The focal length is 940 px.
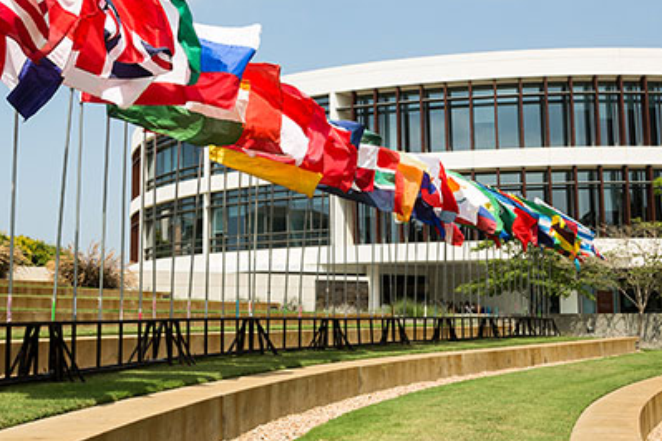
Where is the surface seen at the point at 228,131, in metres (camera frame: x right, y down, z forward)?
(-1.85, -1.60, 16.85)

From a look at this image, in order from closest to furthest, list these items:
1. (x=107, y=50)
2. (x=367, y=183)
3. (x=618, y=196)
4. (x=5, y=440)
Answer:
(x=5, y=440), (x=107, y=50), (x=367, y=183), (x=618, y=196)

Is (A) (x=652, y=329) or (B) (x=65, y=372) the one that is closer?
(B) (x=65, y=372)

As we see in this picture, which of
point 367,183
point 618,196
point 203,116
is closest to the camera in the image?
point 203,116

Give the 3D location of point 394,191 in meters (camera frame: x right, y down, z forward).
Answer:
(1.55, -0.72, 23.10)

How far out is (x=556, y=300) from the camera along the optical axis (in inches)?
2189

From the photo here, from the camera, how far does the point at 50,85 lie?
39.7ft

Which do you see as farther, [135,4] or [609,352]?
[609,352]

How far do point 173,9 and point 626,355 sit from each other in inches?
869

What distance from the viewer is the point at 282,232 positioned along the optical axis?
57.7 m

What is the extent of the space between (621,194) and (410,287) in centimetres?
1417

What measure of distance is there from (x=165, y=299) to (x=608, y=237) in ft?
92.1

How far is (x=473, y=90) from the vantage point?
54.4 metres

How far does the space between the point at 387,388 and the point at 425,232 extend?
1355 inches

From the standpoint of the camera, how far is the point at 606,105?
53185 mm

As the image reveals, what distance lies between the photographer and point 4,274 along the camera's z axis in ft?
90.5

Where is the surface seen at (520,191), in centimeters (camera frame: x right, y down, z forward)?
(1057, -164, 5254)

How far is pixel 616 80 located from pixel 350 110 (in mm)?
15553

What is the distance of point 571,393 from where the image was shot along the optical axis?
54.9 feet

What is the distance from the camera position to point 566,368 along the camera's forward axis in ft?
76.3

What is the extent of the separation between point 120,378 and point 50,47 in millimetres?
4784

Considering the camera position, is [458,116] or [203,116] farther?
[458,116]

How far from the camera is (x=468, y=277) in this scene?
4869cm
